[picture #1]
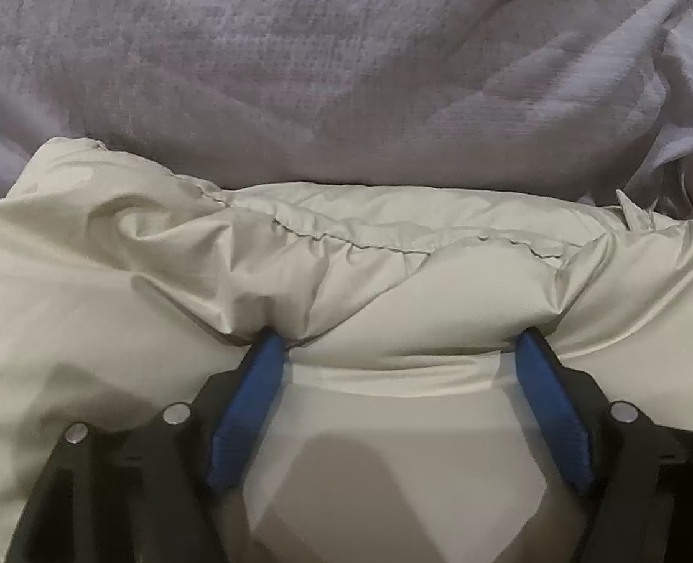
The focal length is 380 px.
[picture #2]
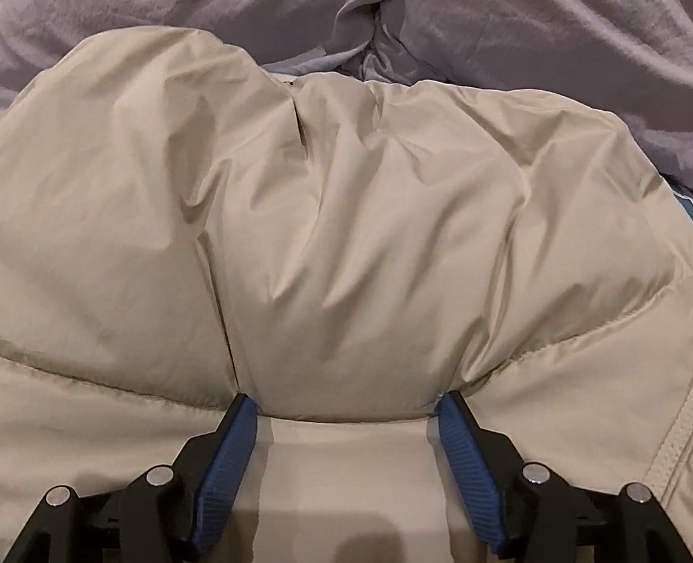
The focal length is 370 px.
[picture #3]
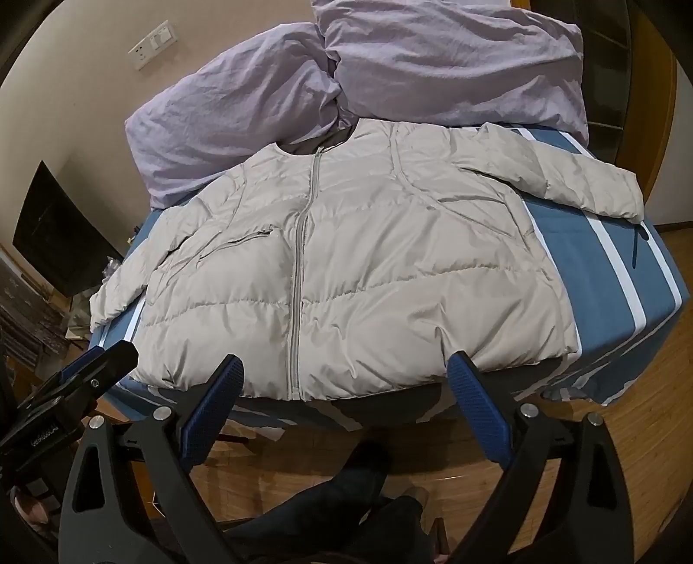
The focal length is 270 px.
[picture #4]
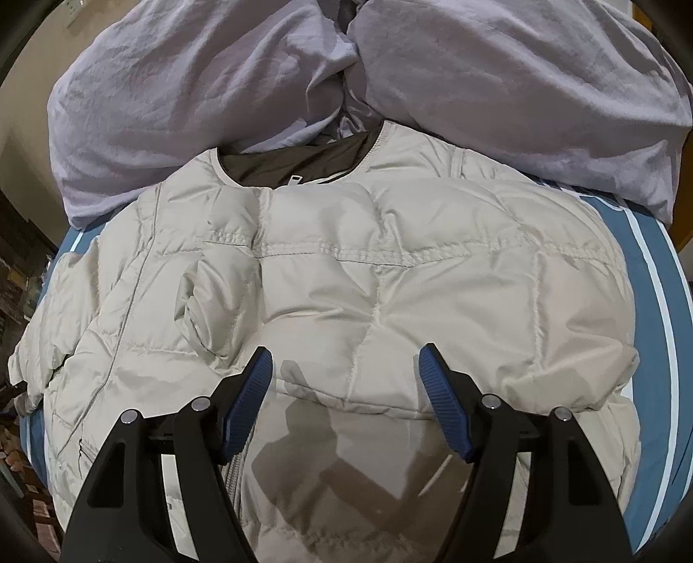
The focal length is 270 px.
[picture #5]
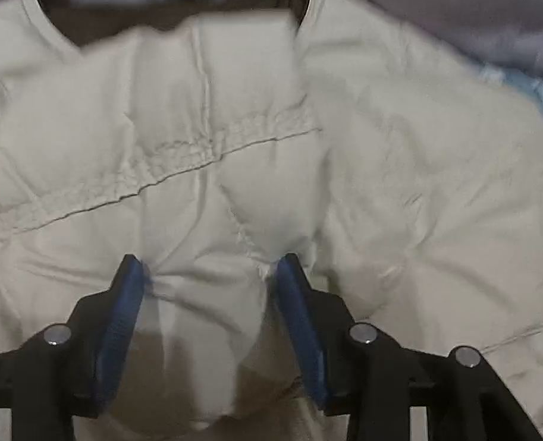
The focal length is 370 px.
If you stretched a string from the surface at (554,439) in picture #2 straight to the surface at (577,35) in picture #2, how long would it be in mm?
Straight line: 338 millimetres.
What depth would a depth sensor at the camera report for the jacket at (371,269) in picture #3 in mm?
It's 264 millimetres away.
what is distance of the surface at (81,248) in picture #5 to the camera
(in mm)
Roughly 111 millimetres from the viewpoint.
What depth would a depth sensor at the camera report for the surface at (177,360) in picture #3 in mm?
The surface at (177,360) in picture #3 sits about 242 millimetres away.
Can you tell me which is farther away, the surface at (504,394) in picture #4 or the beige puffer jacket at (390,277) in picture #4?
The more distant is the beige puffer jacket at (390,277) in picture #4.
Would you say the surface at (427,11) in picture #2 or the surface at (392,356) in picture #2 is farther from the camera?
Looks like the surface at (427,11) in picture #2.
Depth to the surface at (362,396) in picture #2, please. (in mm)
Looks like 110 millimetres.
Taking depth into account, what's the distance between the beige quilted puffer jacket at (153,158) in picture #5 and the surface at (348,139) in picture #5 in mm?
roughly 100 millimetres
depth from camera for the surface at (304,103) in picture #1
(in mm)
That's 118 millimetres.
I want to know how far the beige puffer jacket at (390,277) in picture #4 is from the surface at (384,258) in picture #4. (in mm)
Roughly 14 millimetres in a straight line.
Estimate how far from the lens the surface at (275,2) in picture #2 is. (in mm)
Roughly 285 millimetres from the viewpoint.
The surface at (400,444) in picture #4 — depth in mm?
Close to 109 millimetres.
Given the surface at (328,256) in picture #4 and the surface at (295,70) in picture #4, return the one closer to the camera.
The nearer one is the surface at (328,256) in picture #4.
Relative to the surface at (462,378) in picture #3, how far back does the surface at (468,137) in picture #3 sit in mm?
Something like 256 millimetres.
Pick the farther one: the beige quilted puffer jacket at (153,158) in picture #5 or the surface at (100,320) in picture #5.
the beige quilted puffer jacket at (153,158) in picture #5
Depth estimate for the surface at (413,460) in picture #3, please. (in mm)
About 777 millimetres.
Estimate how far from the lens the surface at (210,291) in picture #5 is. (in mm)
I'd say 116 millimetres.
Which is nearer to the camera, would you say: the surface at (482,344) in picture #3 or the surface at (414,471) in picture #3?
the surface at (482,344) in picture #3
